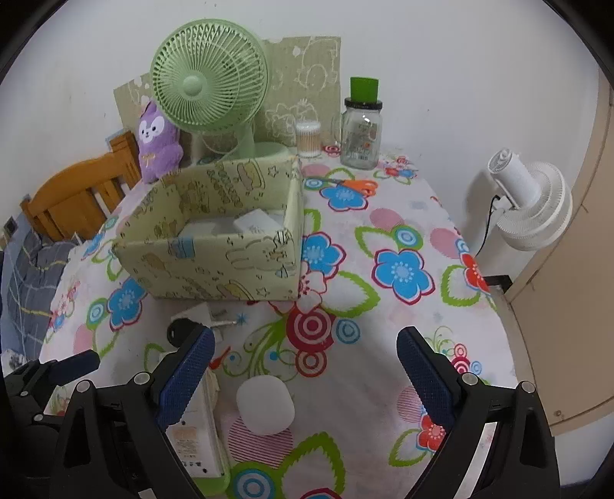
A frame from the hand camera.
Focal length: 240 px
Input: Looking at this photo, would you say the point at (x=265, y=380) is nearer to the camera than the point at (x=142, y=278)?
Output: Yes.
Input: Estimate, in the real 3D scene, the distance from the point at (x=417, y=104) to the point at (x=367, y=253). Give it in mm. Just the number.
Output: 451
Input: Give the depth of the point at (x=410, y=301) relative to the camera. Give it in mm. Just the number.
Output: 244
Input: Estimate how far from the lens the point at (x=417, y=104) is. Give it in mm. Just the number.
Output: 440
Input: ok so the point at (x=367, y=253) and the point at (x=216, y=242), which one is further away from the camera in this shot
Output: point at (x=367, y=253)
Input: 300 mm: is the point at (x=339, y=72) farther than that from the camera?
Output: Yes.
